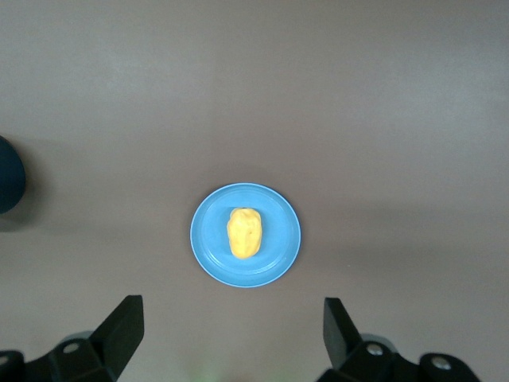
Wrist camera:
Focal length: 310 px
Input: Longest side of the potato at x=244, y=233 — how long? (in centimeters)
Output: 8.8 cm
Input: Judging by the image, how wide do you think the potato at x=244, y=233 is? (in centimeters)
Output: 5.8 cm
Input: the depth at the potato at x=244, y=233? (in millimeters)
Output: 517 mm
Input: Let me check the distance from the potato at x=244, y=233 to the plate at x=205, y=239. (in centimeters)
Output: 9.3 cm
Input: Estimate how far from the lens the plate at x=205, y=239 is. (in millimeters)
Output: 570 mm
